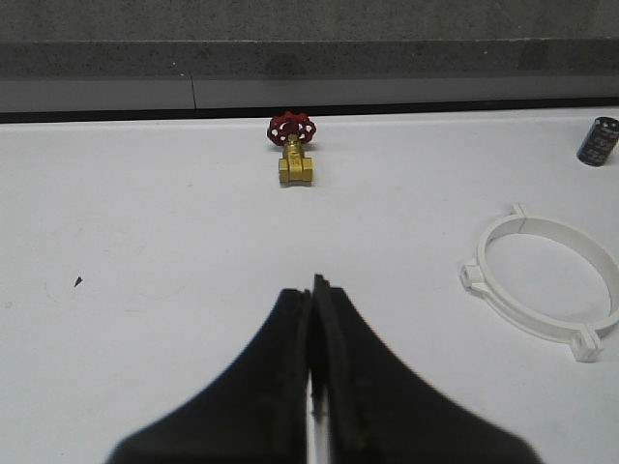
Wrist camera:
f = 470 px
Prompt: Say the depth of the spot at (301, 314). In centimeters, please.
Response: Approximately 10.7 centimeters.

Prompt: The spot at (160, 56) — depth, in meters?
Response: Estimated at 0.497 meters.

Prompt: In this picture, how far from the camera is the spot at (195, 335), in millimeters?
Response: Around 360 millimeters.

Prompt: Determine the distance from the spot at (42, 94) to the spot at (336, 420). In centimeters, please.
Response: Somewhere around 56.2 centimeters.

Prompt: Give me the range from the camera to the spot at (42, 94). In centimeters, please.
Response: 52.1 centimeters.

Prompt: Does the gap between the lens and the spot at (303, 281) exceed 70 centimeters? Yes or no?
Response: no

